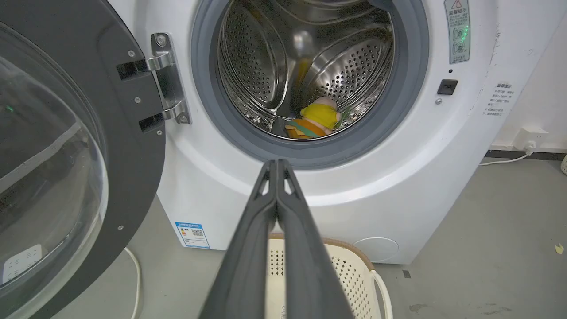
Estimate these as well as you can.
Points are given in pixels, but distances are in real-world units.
Going straight from point (150, 33) to point (351, 175) covers 40 centimetres.
In camera coordinates, point (487, 54) has a depth of 26 centimetres.
The camera depth at point (140, 22) is 28 centimetres.
Point (58, 174) lies at roughly 25 centimetres from the camera.
Looking through the camera, point (121, 144) is about 28 centimetres away.
In camera coordinates, point (150, 33) has a depth of 30 centimetres.
